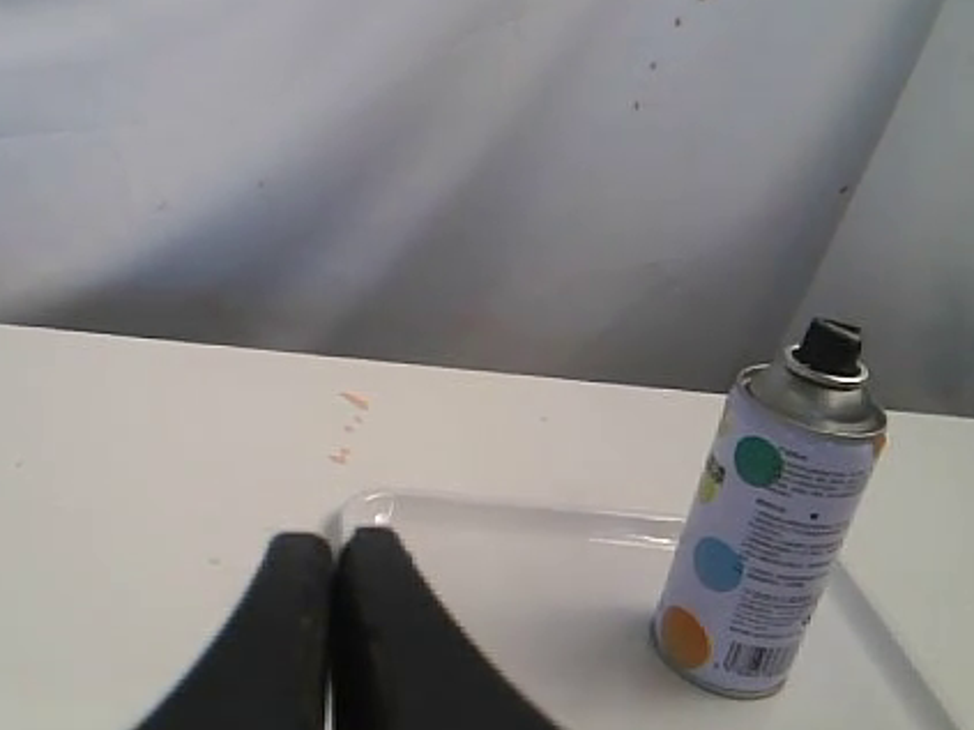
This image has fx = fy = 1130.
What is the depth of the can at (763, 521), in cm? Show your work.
True size ~ 17.0 cm
Endpoints: (697, 682), (845, 325)
Apparent size = sqrt((845 - 697)**2 + (682 - 325)**2) = 386 px
Distance = focal length * true size / apparent size = 1130 * 17.0 / 386 = 49.8 cm
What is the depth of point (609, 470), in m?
0.673
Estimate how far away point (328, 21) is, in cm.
84.0
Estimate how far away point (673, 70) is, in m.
0.886
